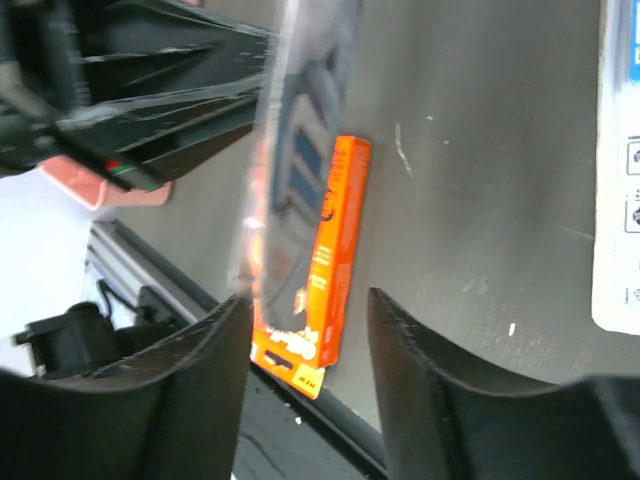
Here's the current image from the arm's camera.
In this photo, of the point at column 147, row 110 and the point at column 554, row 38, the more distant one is the point at column 554, row 38.
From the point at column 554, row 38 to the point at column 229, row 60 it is 18.1cm.
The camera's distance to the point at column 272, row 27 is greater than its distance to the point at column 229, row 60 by 21.4cm.
